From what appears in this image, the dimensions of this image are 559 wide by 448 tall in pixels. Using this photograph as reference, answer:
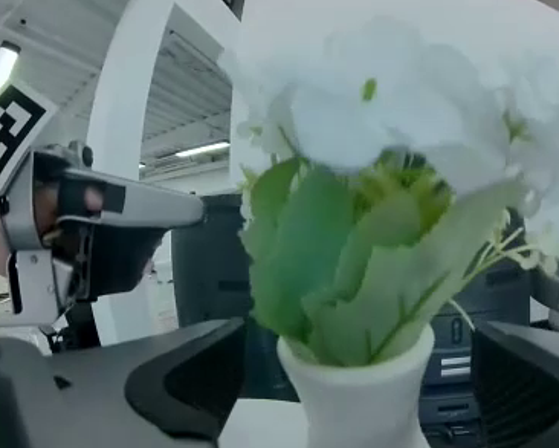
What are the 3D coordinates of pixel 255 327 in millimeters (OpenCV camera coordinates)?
(-96, 370, 824)

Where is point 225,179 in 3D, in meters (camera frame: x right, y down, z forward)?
(-1.074, -0.849, 4.609)

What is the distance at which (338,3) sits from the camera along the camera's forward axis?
1327 millimetres

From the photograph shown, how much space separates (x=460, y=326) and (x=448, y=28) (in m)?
1.804

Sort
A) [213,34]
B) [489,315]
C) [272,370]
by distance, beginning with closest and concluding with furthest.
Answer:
[489,315]
[272,370]
[213,34]

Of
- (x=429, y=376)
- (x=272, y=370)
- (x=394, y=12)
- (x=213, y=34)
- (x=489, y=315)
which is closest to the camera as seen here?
(x=489, y=315)

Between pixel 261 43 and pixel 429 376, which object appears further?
pixel 261 43

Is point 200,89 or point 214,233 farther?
point 200,89

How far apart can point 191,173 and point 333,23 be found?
14.139 ft

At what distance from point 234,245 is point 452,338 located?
76.8 centimetres

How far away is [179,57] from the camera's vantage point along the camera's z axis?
191.3 cm

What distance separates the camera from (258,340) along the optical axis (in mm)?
820

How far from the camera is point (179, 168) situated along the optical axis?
203.82 inches

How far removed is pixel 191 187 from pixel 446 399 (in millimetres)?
5254

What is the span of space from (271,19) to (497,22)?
5.920 feet

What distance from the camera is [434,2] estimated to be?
3.237 feet

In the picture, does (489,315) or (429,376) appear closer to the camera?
(489,315)

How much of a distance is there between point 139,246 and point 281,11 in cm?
226.7

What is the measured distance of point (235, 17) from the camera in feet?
5.598

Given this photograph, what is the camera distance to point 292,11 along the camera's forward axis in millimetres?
1514

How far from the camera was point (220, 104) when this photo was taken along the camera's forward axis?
295.3 cm

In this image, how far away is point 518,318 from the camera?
0.431 metres

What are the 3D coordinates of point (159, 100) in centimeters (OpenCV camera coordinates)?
(-161.5, -152.1, 276.1)
